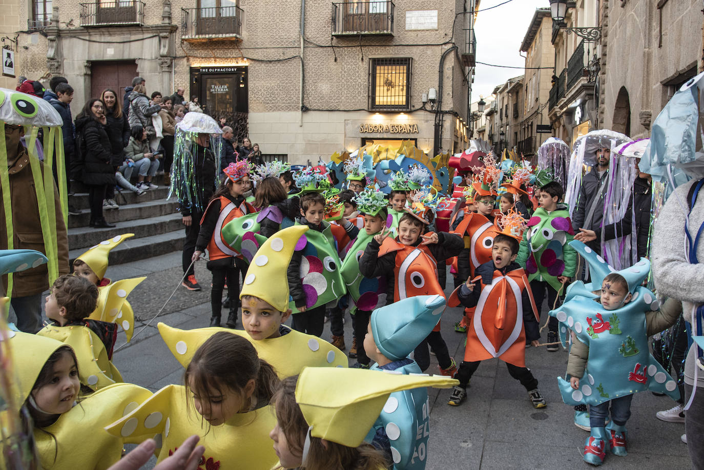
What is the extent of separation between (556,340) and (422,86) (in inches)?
663

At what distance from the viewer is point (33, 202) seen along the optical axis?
3557 millimetres

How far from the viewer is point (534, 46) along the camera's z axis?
126 feet

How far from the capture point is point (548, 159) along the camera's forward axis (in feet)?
29.1

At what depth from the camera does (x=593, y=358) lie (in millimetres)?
3301

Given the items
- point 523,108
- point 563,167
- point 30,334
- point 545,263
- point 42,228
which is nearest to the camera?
point 30,334

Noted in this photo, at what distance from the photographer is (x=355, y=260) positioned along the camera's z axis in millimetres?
4523

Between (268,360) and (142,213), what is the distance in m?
8.38

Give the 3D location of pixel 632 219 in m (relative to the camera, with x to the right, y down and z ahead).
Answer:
(2.61, -0.15, 5.07)

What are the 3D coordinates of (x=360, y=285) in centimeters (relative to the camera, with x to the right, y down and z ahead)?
(7, 42, 452)

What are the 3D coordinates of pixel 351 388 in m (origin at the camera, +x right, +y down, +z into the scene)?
(0.00, 0.40, 1.41)

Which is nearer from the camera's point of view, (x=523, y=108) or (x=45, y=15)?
(x=45, y=15)

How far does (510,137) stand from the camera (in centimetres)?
5212

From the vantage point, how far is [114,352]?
468 cm

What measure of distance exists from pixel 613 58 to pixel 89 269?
39.4 ft

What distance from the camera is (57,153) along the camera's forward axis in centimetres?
370

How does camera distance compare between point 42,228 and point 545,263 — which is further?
point 545,263

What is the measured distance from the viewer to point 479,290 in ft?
13.2

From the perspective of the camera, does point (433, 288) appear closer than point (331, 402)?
No

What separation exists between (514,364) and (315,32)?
64.1 feet

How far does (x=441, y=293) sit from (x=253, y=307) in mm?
1986

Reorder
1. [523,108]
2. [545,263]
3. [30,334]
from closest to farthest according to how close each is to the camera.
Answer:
1. [30,334]
2. [545,263]
3. [523,108]

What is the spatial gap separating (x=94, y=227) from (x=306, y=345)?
23.2ft
